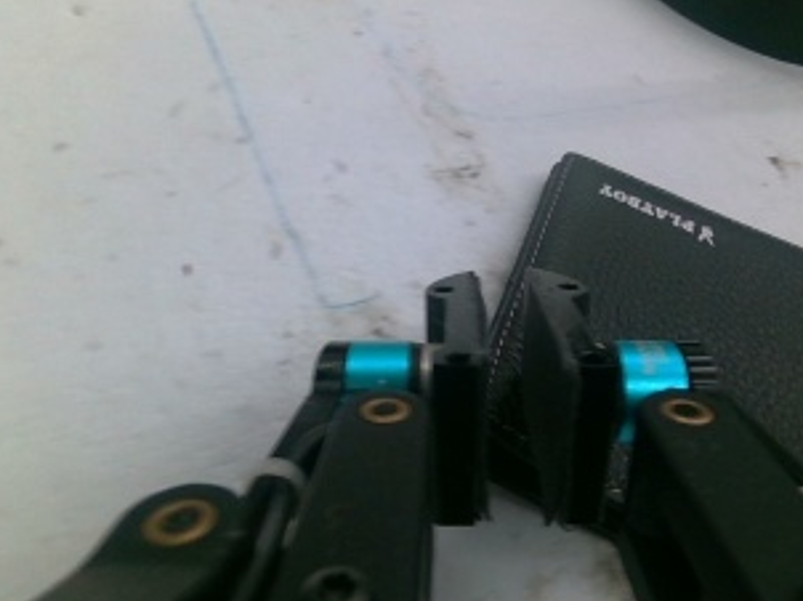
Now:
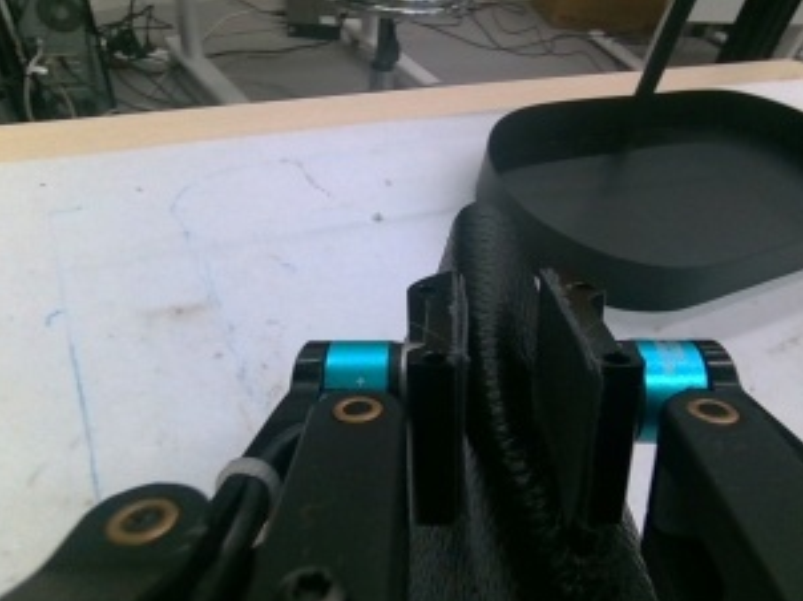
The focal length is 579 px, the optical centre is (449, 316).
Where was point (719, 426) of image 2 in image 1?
on the gripper
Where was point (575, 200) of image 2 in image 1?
out of view
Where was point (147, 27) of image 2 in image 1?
out of view
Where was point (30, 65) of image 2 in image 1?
out of view
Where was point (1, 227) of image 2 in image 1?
out of view
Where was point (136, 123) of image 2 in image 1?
out of view
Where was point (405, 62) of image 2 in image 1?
out of view
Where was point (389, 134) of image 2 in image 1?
out of view
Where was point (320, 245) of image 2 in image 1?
out of view
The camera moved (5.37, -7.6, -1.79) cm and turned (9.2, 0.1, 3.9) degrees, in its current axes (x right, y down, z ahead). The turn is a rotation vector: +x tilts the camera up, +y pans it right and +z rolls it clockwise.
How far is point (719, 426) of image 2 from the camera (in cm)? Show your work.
In image 1: it moves with the camera, so can't triangulate
Depth by eye ≈ 7.0 cm
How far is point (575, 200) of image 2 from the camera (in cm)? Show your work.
In image 1: out of view, so can't triangulate
Depth by eye ≈ 34.3 cm
